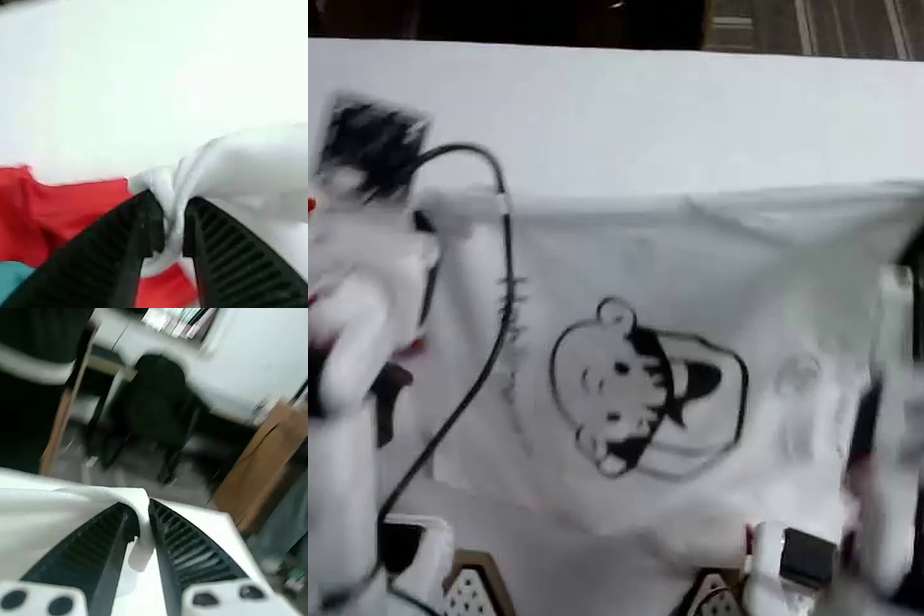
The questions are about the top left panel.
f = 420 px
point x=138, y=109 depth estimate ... 37.4 cm.
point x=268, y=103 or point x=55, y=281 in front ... Point x=55, y=281.
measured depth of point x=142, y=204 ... 12.4 cm.
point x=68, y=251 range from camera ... 10.3 cm.
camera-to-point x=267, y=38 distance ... 36.8 cm.
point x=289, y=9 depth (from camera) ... 37.4 cm.
